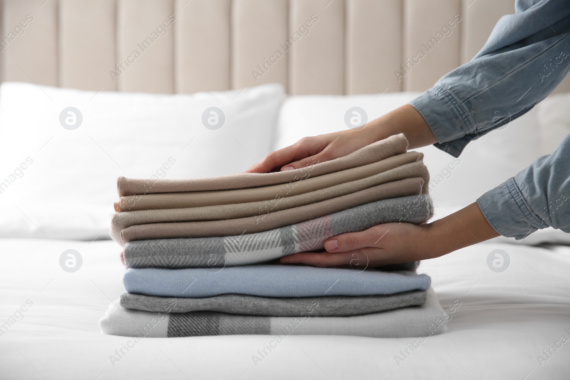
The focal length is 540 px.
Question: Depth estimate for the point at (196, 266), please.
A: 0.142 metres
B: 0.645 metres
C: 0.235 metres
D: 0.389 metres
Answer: B

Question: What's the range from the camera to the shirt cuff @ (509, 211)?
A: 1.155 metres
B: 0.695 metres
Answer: B

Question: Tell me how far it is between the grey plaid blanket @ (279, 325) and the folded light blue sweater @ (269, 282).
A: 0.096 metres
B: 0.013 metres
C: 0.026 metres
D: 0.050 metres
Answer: D

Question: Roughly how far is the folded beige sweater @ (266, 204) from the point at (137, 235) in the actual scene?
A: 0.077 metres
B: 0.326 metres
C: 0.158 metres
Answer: C

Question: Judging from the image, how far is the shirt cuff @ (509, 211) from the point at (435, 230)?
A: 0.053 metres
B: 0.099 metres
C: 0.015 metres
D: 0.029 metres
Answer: B

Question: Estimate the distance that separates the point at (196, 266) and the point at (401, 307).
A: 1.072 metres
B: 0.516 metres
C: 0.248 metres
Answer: C

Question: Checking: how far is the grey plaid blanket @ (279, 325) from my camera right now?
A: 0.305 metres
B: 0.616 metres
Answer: B

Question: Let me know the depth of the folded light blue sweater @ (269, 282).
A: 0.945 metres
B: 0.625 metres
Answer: B

